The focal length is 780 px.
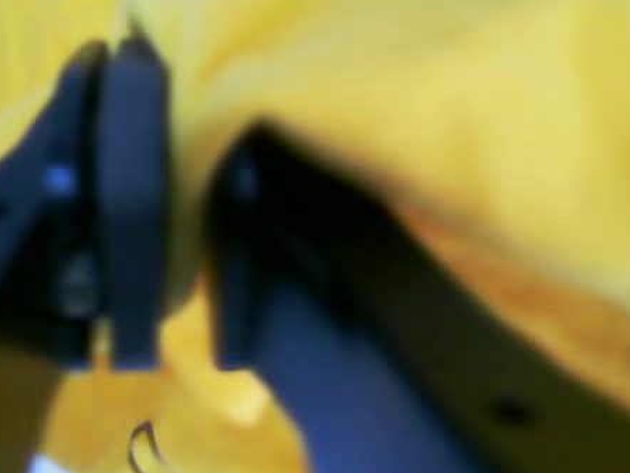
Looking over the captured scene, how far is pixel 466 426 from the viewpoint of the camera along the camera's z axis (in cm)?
6.2

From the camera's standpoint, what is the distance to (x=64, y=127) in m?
0.09

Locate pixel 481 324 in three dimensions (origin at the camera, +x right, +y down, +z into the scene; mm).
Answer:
(14, 7, 74)

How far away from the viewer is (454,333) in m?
0.07

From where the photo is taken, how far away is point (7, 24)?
277 mm

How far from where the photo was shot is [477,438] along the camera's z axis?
6.1 cm

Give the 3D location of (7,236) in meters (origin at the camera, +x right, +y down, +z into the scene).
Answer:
(-0.032, 0.000, 0.077)

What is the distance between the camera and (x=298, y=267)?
0.280ft

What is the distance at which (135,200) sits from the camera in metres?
0.08

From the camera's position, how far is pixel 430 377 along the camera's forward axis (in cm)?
6.6

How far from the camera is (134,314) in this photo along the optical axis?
0.09 m
